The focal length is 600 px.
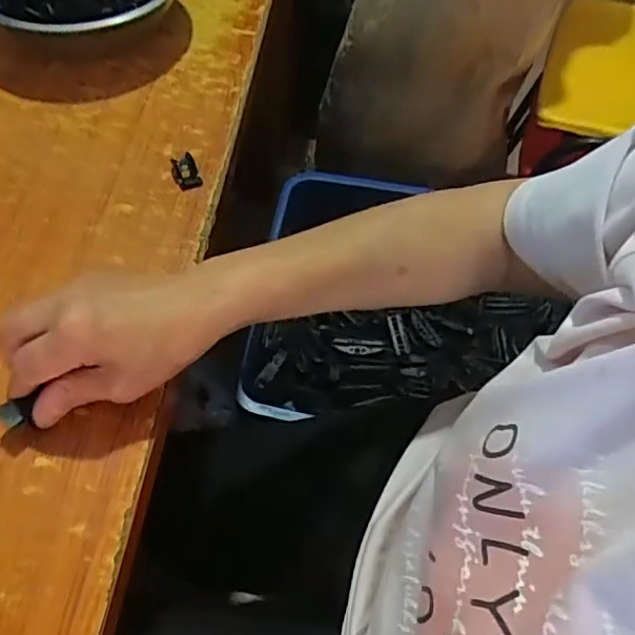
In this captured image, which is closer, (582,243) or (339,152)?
(582,243)

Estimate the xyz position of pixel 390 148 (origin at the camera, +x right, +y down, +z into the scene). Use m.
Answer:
(0.131, -0.310, 1.132)

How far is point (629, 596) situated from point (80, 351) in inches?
10.61

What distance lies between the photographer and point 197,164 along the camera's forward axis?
49.9 cm

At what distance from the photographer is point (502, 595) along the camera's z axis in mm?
256

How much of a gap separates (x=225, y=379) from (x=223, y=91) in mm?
321

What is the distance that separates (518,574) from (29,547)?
255 mm

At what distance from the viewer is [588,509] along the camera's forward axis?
0.243 metres

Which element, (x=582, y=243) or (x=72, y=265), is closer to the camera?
(x=582, y=243)

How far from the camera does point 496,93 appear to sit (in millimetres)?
1020

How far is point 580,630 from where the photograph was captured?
8.36 inches

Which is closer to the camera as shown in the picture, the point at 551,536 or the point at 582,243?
the point at 551,536

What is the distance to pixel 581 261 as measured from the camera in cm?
33.4

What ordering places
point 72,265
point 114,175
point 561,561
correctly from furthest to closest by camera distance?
point 114,175
point 72,265
point 561,561

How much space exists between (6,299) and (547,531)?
371 millimetres

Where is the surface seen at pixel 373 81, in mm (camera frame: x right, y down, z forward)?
(84, -364, 952)

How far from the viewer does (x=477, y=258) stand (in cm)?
40.5

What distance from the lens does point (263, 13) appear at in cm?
62.7

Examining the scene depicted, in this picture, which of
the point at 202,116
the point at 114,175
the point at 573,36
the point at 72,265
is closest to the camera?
the point at 72,265

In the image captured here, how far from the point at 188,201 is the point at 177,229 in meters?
0.031

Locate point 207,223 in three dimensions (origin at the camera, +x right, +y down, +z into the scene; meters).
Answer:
(-0.086, -0.073, 0.466)

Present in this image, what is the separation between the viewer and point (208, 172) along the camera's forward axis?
1.634 ft

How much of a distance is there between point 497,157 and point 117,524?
43.33 inches
